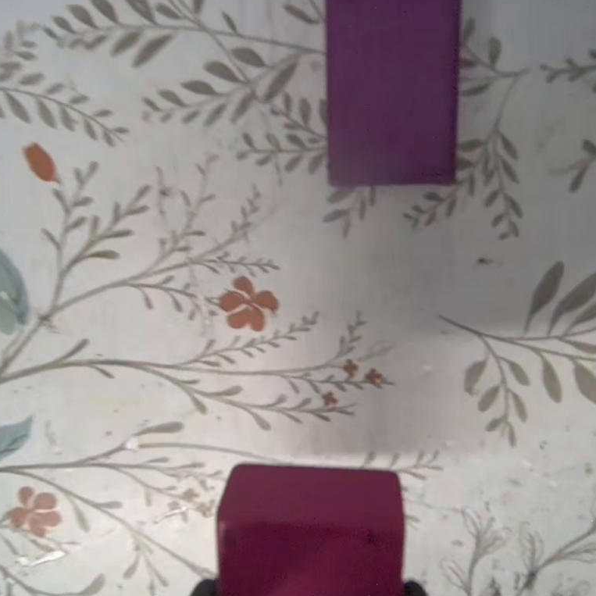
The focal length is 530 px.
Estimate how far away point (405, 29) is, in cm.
11.2
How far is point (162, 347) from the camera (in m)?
0.146
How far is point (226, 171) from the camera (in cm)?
13.5
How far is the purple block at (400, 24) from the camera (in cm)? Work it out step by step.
Real span ≈ 2.9 cm
Endpoints: (325, 24), (461, 24)
Span in pixels = 461 − 325 = 136 px
Distance = focal length × real span ÷ span in pixels = 530 × 2.9 ÷ 136 = 11.3 cm
